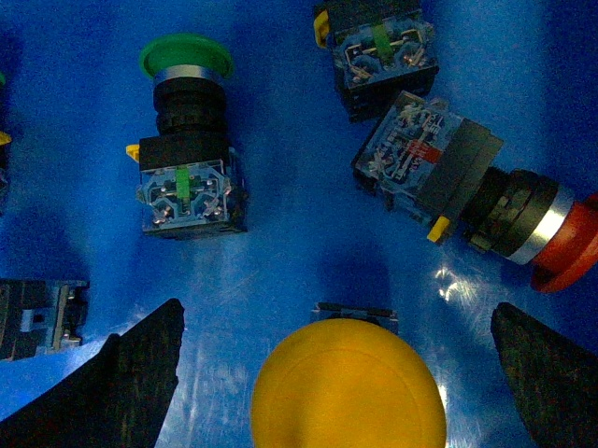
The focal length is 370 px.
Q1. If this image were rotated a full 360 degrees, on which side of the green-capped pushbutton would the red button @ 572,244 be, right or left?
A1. right

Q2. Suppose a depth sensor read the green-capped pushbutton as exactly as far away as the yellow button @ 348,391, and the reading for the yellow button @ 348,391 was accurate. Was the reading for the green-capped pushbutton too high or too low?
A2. too low

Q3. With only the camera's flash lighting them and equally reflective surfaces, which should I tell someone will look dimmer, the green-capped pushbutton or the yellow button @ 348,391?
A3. the green-capped pushbutton

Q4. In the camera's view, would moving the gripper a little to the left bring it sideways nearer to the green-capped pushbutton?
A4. yes

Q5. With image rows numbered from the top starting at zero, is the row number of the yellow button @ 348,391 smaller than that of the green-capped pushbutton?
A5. no

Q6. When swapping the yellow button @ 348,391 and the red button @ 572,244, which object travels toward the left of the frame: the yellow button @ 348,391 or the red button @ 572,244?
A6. the red button

